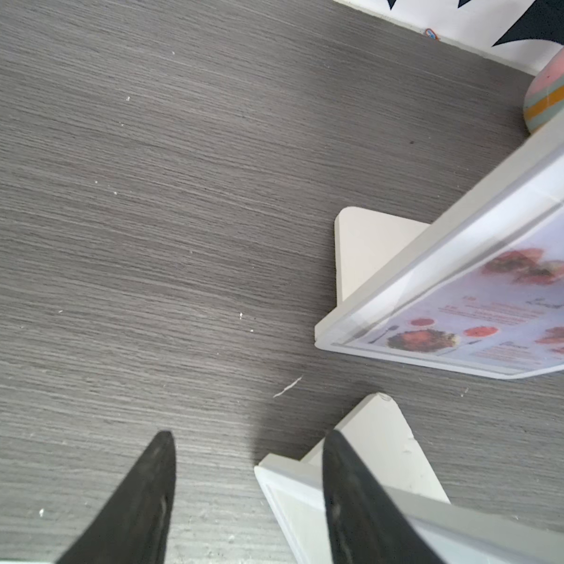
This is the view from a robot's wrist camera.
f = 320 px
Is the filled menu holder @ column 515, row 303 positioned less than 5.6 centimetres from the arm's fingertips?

No

